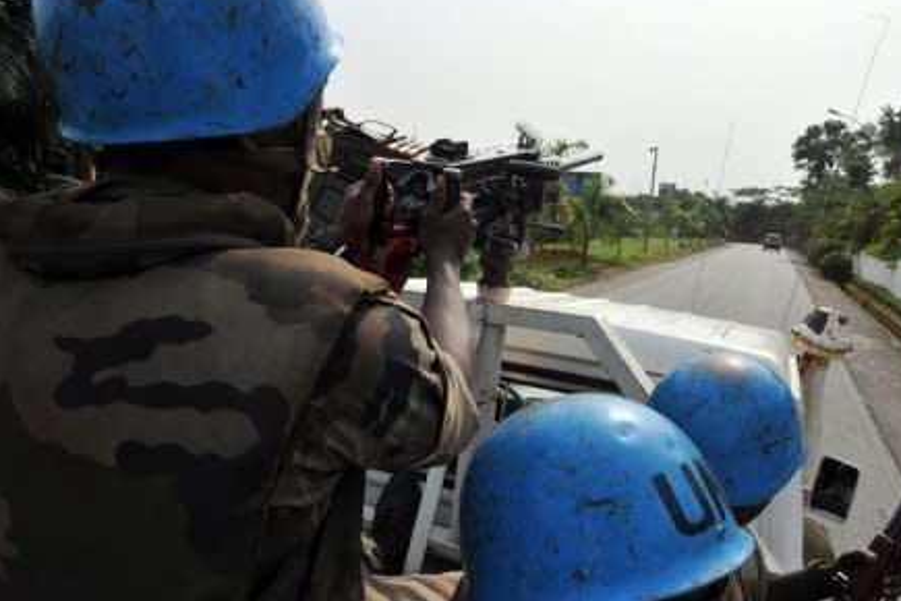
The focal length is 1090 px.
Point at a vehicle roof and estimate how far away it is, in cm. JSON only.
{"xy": [634, 326], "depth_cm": 377.7}
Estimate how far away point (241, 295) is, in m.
1.841
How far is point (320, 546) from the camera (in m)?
1.986
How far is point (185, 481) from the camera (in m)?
1.795
